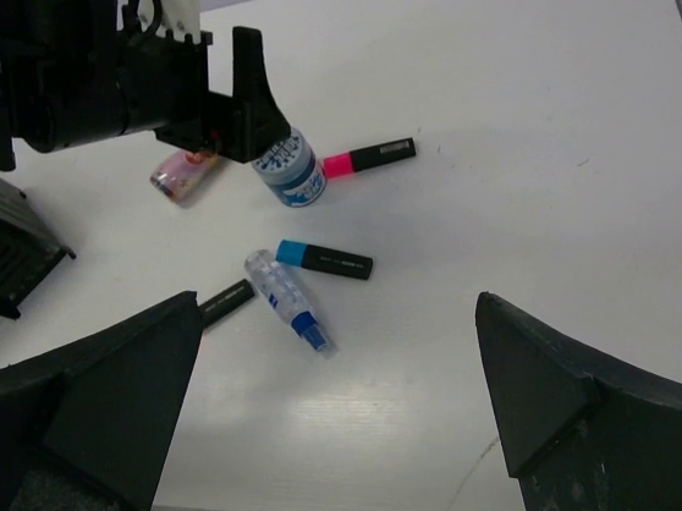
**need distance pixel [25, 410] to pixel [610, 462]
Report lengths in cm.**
8.8 cm.

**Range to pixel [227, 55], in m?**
0.701 m.

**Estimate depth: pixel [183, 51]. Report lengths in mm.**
343 mm.

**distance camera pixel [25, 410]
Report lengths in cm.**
7.4 cm.

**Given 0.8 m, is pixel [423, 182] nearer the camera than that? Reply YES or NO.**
YES.

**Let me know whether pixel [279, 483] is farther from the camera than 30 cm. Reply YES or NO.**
YES.

